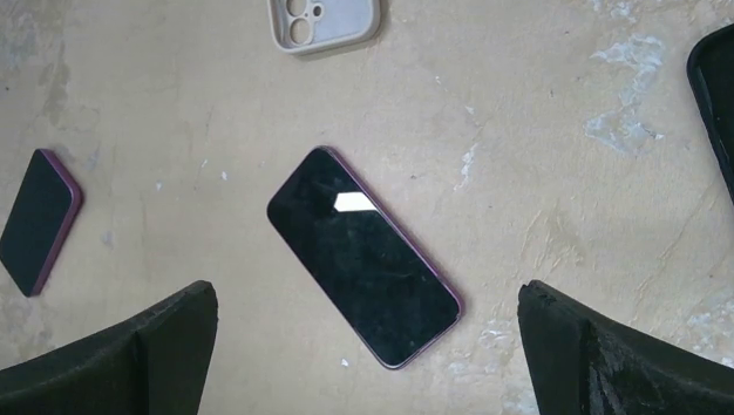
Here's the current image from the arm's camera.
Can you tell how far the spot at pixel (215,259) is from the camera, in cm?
It's roughly 40 centimeters from the lens.
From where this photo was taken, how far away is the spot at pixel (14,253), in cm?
The camera is 51 centimeters from the spot at pixel (14,253).
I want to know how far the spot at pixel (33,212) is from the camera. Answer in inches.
The depth is 19 inches.
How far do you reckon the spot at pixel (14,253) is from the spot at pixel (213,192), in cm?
~27 centimeters
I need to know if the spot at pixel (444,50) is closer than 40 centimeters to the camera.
Yes
